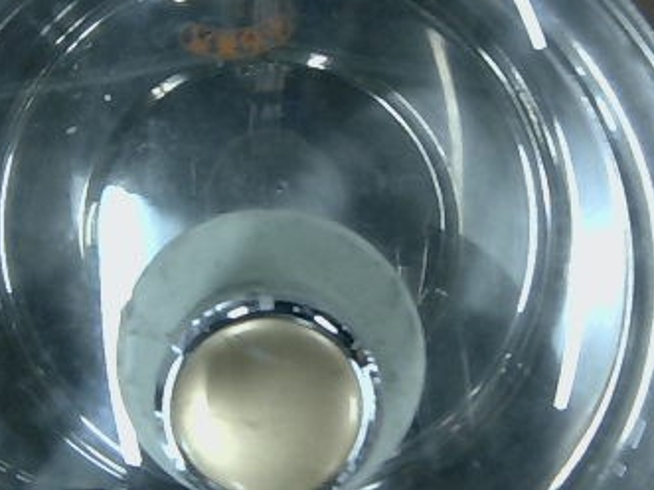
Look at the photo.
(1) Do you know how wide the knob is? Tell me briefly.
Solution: The span of the knob from edge to edge is 3.7 cm.
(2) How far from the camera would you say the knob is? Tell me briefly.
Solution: From the lens, the knob is about 17.9 cm away.
